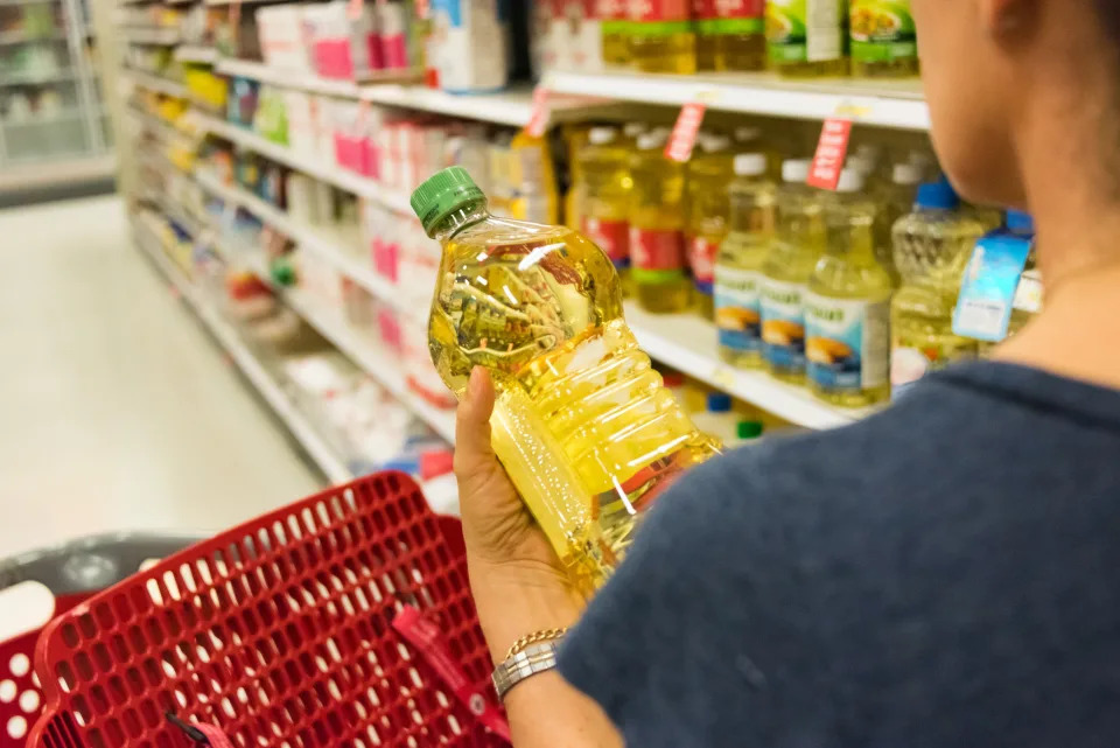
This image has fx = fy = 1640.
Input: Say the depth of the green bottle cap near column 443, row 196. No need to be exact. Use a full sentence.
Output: The green bottle cap near column 443, row 196 has a depth from the camera of 92 centimeters.
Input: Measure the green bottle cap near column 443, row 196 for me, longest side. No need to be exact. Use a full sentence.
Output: The estimate for the length of the green bottle cap near column 443, row 196 is 4 centimeters.
